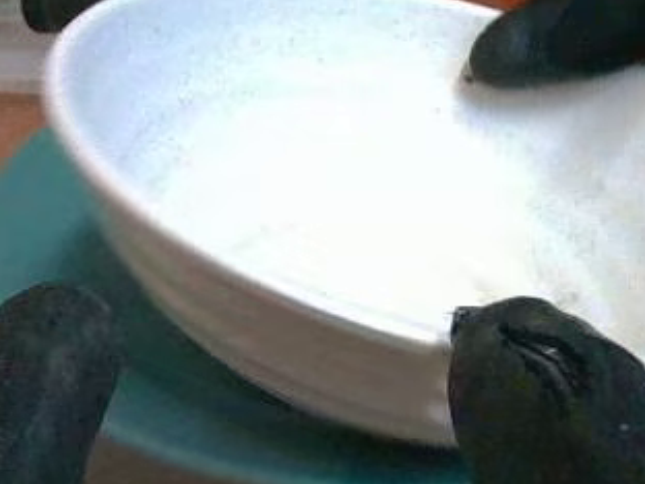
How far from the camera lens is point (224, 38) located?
9.08 inches

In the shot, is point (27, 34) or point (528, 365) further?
point (27, 34)

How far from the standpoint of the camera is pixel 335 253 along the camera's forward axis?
0.234m

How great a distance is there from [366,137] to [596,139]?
6.1 centimetres

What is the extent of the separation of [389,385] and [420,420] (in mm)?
12

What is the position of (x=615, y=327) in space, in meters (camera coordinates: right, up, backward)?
(0.070, -0.021, -0.215)

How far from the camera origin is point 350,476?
0.493 feet

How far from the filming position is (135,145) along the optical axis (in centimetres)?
20.3

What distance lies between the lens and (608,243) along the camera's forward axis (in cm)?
22.9

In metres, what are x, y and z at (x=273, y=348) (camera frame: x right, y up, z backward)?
(-0.008, -0.016, -0.129)

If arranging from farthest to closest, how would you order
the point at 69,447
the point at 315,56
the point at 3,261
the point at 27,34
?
the point at 27,34
the point at 315,56
the point at 3,261
the point at 69,447

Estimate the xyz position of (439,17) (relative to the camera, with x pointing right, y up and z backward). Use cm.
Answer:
(3.3, 6.5, -25.1)

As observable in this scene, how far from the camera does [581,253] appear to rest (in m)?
0.231

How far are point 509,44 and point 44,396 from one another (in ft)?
0.623

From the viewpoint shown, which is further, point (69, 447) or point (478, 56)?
point (478, 56)

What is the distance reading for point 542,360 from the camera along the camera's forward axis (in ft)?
0.281

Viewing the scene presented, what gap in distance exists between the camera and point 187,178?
0.217m

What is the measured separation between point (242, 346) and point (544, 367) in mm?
60

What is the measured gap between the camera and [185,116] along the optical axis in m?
0.222

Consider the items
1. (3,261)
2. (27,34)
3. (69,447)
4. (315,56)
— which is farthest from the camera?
(27,34)

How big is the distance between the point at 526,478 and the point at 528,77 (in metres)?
0.173

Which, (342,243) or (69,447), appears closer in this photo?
(69,447)

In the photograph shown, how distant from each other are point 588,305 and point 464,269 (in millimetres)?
33
